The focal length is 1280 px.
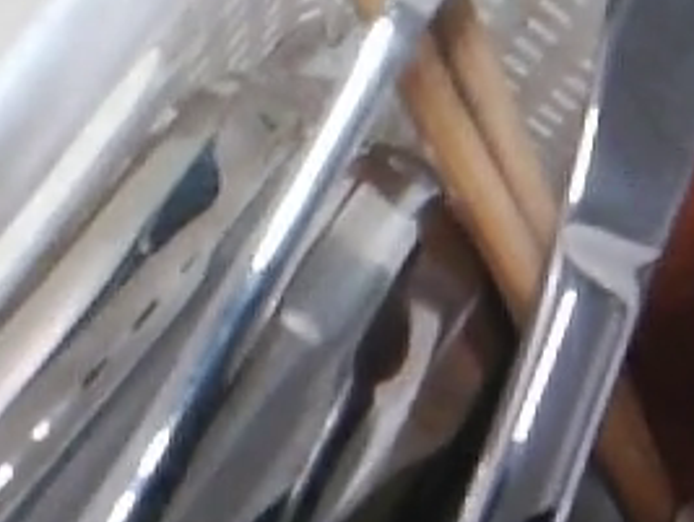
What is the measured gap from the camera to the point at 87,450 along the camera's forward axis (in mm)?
144

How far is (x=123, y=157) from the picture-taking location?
16.9cm

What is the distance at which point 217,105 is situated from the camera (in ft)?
0.544

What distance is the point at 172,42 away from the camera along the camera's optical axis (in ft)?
0.528

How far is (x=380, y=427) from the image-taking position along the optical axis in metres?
0.146

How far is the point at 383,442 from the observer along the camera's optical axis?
0.479ft

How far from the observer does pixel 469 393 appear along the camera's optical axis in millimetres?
147

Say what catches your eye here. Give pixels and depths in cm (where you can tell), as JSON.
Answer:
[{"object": "fork", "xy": [347, 154]}, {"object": "shiny steel cup", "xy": [139, 362], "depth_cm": 14.8}, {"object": "steel knife", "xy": [578, 388]}, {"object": "chopsticks", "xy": [461, 99]}]

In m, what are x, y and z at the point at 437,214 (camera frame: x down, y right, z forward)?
(-0.005, 0.010, 0.146)

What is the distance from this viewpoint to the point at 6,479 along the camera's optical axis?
5.69 inches
